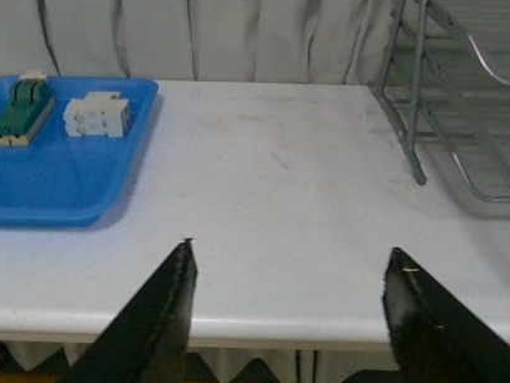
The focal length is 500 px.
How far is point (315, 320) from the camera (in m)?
0.409
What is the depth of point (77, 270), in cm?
45.3
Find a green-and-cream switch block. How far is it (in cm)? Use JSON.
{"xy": [21, 106], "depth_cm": 66.6}
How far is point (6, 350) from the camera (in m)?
1.168
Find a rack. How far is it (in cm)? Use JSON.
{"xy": [417, 57], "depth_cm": 58.5}
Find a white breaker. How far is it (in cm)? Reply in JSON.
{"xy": [96, 116], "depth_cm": 63.8}
